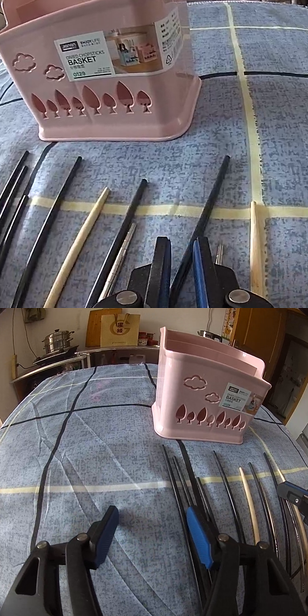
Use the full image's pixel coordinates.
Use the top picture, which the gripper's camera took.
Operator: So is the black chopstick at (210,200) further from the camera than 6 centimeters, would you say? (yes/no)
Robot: yes
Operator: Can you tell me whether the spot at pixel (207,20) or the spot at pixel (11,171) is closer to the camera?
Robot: spot at pixel (11,171)
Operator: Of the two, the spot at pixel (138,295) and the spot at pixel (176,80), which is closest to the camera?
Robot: spot at pixel (138,295)
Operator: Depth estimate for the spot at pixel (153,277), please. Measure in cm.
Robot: 8.3
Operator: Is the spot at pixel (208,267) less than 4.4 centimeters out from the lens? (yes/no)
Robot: no
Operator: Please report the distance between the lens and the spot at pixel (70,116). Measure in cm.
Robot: 21.5
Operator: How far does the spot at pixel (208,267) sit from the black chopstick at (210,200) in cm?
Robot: 6.2
